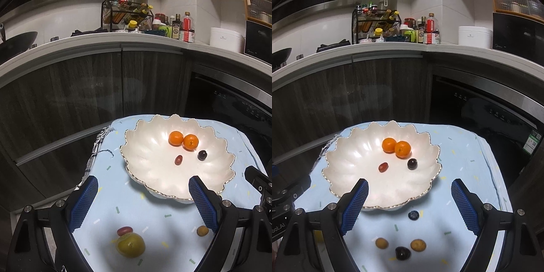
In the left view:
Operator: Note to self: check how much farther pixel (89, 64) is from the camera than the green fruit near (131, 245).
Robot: 25.4 cm
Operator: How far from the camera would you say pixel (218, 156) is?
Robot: 30.2 cm
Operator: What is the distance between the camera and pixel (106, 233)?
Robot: 18.7 cm
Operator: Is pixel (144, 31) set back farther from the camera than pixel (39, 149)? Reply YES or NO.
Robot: YES
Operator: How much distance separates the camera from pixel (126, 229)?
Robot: 18.7 cm
